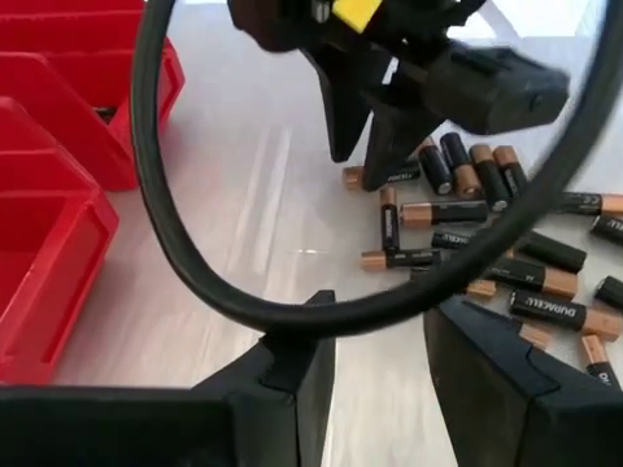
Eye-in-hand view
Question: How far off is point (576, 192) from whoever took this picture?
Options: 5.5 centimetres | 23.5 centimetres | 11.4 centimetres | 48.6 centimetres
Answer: 23.5 centimetres

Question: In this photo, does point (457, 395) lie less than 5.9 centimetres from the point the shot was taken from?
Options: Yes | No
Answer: No

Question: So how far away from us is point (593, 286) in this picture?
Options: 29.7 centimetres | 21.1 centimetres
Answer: 21.1 centimetres

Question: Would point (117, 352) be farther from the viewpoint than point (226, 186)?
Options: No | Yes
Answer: No

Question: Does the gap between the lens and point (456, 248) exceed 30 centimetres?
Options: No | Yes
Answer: No

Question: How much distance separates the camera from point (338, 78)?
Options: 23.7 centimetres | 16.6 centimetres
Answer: 23.7 centimetres

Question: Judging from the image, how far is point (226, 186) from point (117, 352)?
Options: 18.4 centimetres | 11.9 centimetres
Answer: 11.9 centimetres

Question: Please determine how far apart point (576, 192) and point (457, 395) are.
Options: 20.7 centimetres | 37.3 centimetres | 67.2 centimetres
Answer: 20.7 centimetres

